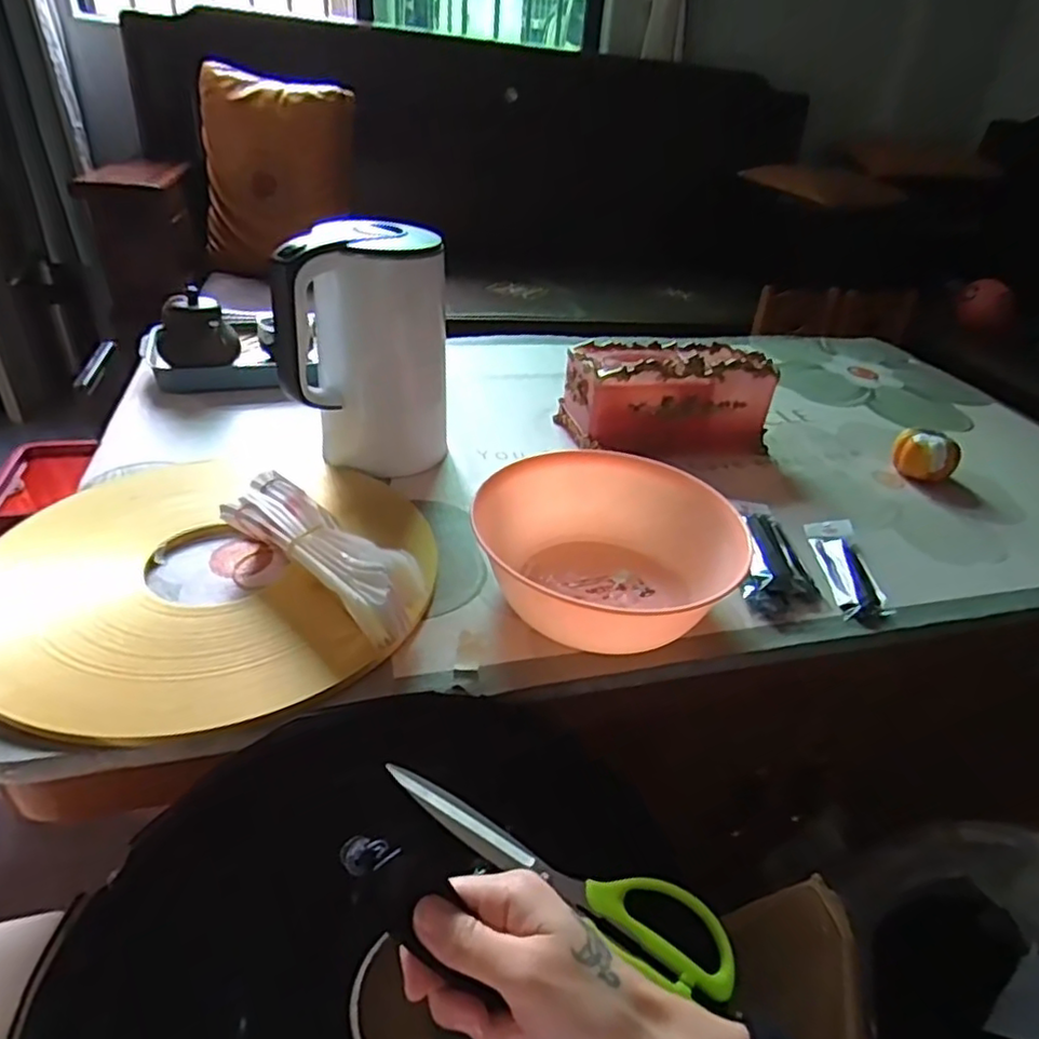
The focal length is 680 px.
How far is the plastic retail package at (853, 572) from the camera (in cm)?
71.3
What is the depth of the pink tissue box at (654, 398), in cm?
91.7
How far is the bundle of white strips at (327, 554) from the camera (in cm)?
58.1
